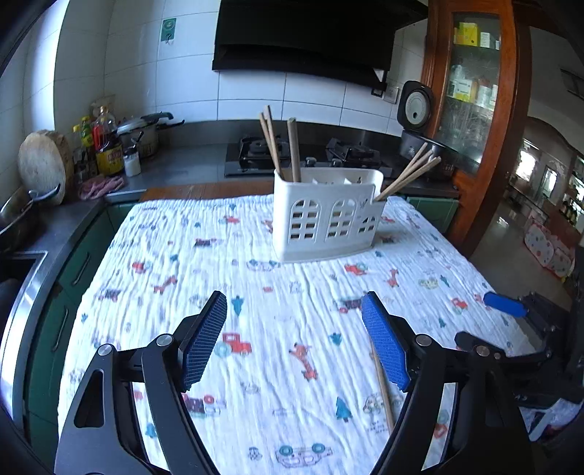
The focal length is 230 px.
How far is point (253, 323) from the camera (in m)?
0.276
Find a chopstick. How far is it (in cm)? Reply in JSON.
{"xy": [292, 130], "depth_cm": 22.9}
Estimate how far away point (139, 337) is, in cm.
22.3
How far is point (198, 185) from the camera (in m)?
0.601
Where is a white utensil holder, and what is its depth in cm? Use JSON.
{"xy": [327, 215], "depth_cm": 34.1}
